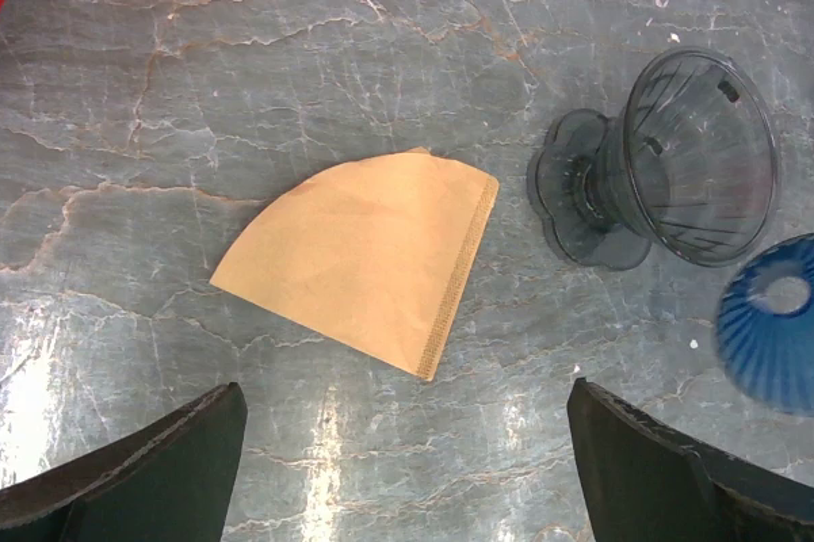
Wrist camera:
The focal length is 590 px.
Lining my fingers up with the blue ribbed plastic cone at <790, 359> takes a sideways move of 8 in right.
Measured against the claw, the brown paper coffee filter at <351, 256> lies left.
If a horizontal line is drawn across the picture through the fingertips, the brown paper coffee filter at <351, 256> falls above it.
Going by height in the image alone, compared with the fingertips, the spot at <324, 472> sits lower.
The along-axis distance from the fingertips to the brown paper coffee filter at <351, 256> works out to 5 in.
